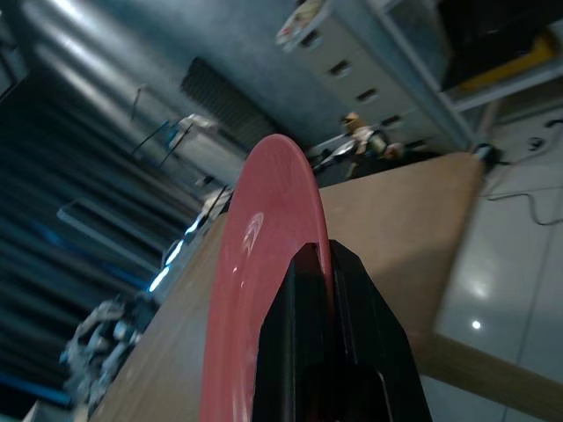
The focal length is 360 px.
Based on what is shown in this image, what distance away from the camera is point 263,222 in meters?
0.20

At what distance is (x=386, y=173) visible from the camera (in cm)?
32.7

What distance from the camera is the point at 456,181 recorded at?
0.786 feet

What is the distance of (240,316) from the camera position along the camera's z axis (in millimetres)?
212

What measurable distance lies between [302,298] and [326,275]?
1.0cm

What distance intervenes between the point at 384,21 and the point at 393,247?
102.6 cm

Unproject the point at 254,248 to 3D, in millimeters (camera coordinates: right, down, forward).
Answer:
(-17, 26, 210)

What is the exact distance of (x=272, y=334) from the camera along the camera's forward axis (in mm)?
72

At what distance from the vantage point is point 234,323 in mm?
214

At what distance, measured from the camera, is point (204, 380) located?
214 mm

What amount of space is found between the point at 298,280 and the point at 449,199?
189 mm

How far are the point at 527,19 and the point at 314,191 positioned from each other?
1143 millimetres

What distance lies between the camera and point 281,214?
18.0 cm

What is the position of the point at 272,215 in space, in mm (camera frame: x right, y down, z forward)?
(-6, 6, 192)

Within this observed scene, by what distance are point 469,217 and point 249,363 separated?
16.7 cm

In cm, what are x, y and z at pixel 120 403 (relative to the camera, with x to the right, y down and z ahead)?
(-29.2, 35.8, 63.3)

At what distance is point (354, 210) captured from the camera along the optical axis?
33.6 cm

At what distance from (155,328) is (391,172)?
64.1 cm

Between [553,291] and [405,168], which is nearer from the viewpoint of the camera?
[405,168]
